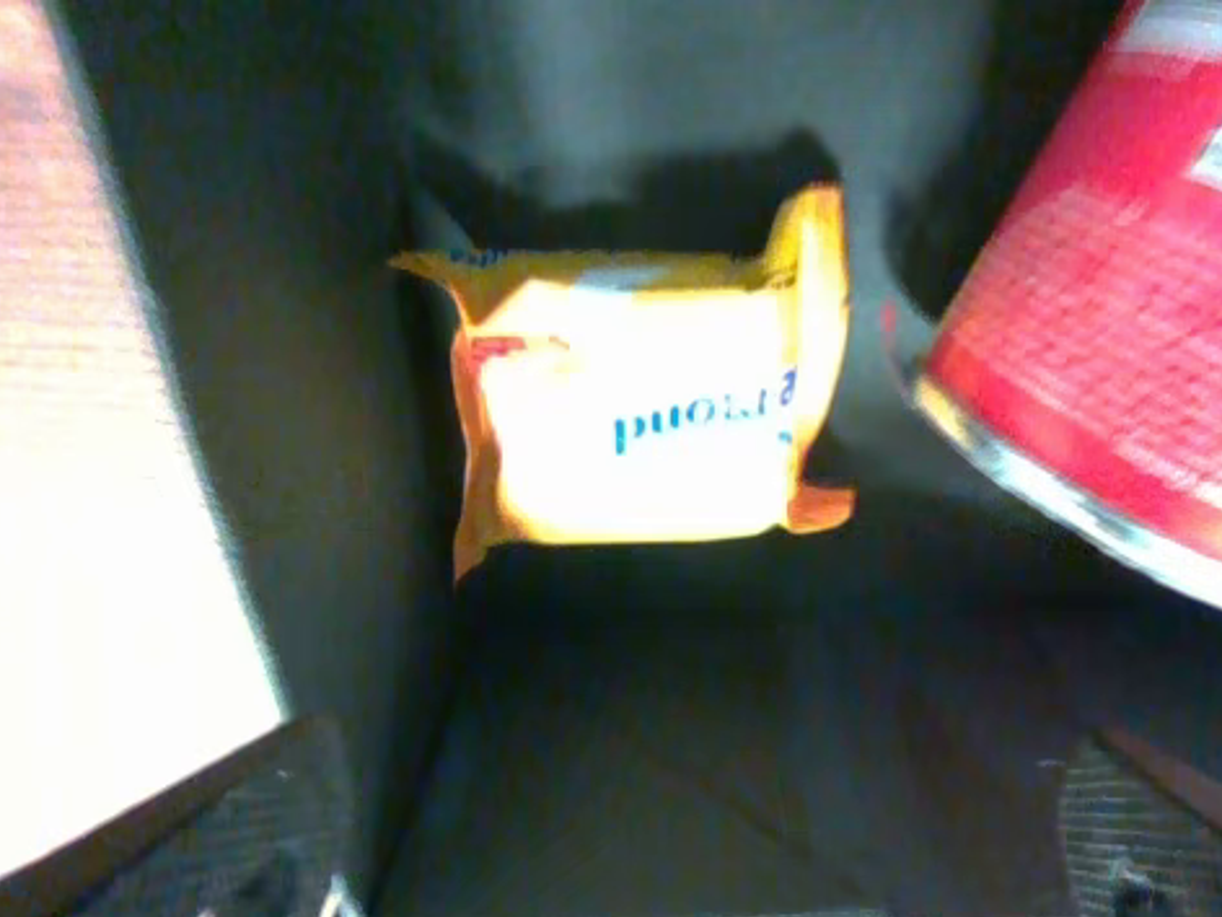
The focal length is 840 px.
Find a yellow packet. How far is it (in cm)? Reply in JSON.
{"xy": [645, 361], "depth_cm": 13.6}
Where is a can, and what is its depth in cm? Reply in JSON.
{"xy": [1220, 371], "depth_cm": 9.5}
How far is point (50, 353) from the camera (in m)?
0.169
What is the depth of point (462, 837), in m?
0.133
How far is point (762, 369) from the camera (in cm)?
13.7
